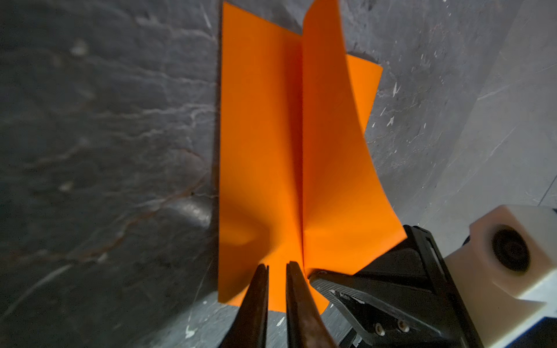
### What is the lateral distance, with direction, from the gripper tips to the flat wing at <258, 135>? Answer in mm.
left: 6 millimetres

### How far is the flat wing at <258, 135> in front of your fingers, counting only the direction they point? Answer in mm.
7 millimetres

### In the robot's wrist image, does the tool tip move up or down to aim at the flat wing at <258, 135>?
up

